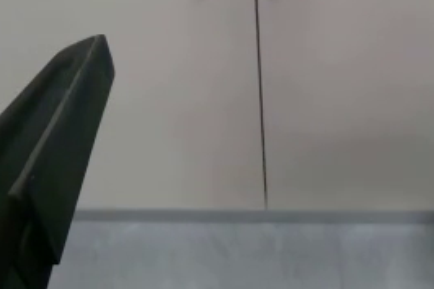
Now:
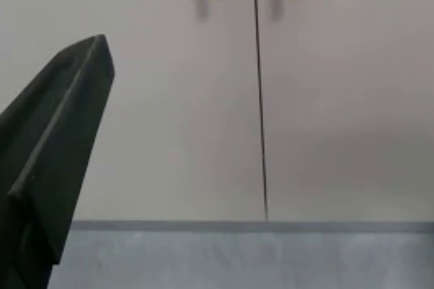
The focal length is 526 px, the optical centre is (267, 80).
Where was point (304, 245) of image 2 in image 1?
[304, 236]
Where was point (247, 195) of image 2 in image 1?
[246, 189]
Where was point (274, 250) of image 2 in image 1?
[274, 241]
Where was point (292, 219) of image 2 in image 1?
[292, 209]
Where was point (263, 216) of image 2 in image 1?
[262, 207]
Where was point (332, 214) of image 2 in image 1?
[332, 203]
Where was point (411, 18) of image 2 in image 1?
out of view
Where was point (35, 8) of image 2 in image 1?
out of view
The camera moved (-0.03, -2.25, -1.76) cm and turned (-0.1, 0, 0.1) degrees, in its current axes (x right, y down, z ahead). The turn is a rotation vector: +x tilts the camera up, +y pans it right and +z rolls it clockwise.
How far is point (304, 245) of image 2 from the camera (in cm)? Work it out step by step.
Same point in image 1: (304, 236)
Lens distortion: small
Without the rotation = (304, 236) rotated by (0.1, 0, -0.1) degrees = (304, 235)
Parallax in y = 235 - 245 = -10 px
Pixels from centre = 235 - 80 = 155 px
Depth = (focal length * move down - pixels from centre * move ahead) / parallax = (526 * (-2.25) - 155 * (-1.76)) / (-10) = (-1183.5 - (-272.8)) / (-10) = -910.7 / (-10) = 91.1 cm
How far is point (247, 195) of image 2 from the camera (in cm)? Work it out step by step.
Same point in image 1: (246, 189)
Lens distortion: small
Without the rotation = (246, 189) rotated by (0.1, 0, -0.1) degrees = (246, 188)
Parallax in y = 188 - 195 = -7 px, too small to triangulate
Estimated depth ~ 78.7 cm
